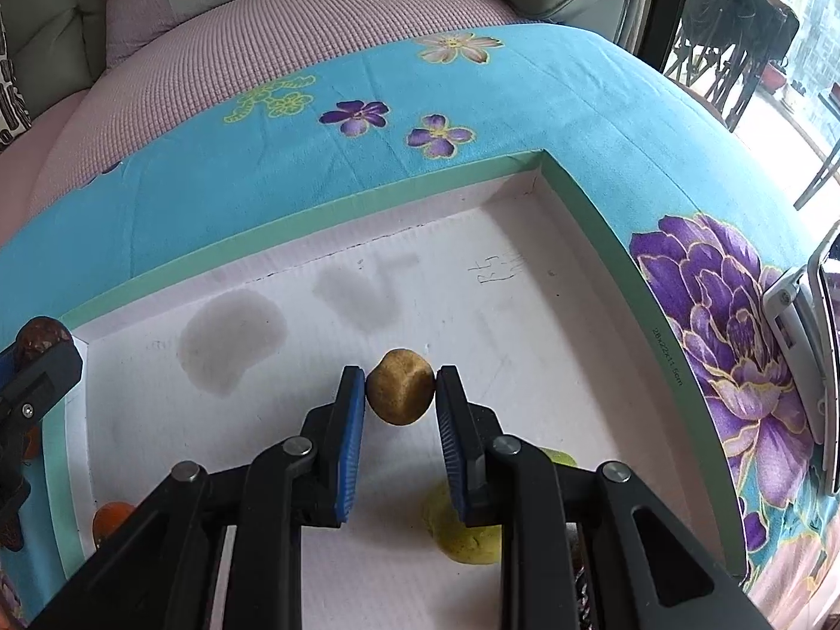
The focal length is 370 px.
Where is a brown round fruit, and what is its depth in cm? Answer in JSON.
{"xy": [399, 388], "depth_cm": 11.8}
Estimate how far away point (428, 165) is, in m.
0.21
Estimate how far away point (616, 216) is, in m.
0.18
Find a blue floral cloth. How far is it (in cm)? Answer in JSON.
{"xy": [708, 232], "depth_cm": 16.2}
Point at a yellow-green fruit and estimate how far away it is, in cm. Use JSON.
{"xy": [465, 545], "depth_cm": 8.9}
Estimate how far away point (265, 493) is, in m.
0.06
